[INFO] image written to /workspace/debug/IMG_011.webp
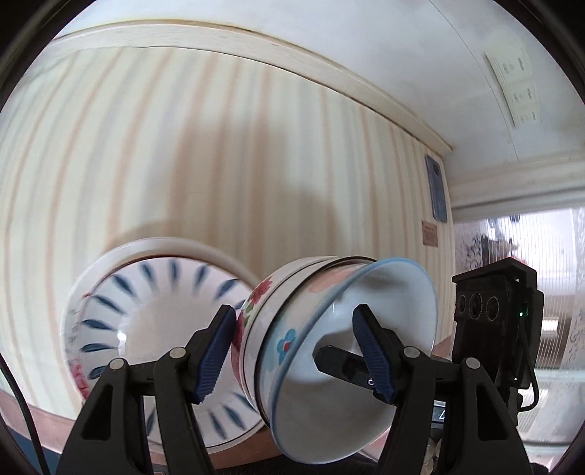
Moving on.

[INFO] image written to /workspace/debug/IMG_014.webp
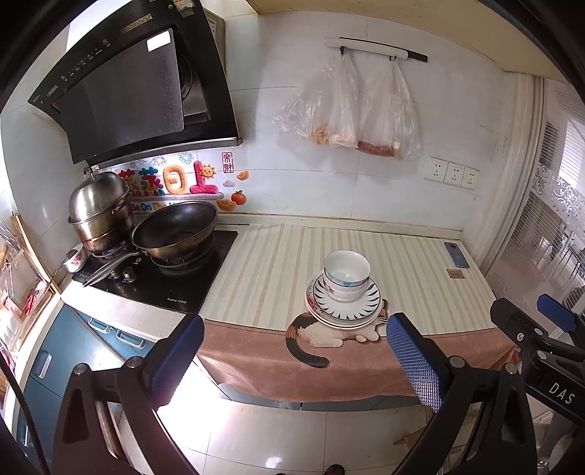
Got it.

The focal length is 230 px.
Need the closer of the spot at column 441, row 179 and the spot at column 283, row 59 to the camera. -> The spot at column 283, row 59 is nearer the lens.
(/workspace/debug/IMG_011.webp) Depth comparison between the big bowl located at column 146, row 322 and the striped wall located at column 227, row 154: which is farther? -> Looks like the striped wall.
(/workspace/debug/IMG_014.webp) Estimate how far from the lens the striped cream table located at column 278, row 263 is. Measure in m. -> Its depth is about 0.720 meters.
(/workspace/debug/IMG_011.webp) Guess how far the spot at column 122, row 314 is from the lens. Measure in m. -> I'd estimate 0.142 meters.
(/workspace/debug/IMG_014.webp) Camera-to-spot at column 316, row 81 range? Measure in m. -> The depth is 0.514 meters.
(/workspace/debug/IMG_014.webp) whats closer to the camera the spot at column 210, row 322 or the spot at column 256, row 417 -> The spot at column 210, row 322, it seems.
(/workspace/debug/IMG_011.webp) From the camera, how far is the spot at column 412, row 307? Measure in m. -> Around 0.124 meters.
